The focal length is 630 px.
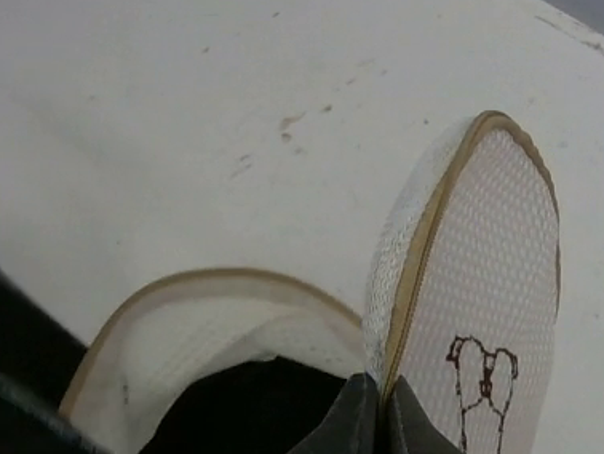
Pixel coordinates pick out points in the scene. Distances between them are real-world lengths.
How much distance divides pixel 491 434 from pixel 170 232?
284 mm

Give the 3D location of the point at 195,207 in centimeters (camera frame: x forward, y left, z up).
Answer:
(42.0, 6.7, 1.2)

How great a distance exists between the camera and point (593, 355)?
0.35 metres

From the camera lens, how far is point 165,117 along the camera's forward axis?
18.18 inches

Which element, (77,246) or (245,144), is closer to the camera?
(77,246)

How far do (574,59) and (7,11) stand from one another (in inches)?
17.01

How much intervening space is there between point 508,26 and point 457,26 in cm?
4.0

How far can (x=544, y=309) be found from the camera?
0.635 feet

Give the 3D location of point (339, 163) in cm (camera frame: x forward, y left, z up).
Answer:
(43.1, -2.6, 4.2)

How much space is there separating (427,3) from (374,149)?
150 mm

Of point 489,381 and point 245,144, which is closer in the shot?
point 489,381

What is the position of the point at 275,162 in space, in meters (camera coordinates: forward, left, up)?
(0.435, 0.017, 0.043)

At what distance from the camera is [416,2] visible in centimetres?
50.9

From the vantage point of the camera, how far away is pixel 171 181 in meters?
0.43

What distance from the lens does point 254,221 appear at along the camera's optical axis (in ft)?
1.35

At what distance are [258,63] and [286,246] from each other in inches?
6.22

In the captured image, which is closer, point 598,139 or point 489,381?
point 489,381

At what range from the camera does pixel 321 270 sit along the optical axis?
0.39m

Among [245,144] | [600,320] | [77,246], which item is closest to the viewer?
[600,320]

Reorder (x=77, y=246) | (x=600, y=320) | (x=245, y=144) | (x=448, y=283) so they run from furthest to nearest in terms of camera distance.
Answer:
(x=245, y=144) → (x=77, y=246) → (x=600, y=320) → (x=448, y=283)

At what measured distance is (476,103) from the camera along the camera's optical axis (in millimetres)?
452

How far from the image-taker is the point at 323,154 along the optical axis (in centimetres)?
43.6

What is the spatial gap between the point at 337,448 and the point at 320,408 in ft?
0.81
